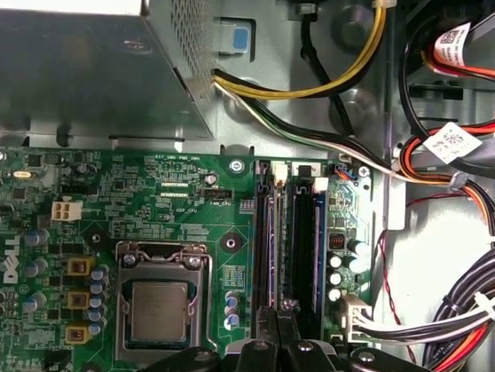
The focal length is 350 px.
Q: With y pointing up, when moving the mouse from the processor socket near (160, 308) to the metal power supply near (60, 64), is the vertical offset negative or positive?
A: Positive
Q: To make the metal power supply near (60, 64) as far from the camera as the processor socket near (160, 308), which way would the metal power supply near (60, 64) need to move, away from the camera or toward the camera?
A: Away from the camera
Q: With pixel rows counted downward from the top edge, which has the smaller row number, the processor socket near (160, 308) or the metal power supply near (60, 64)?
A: The metal power supply
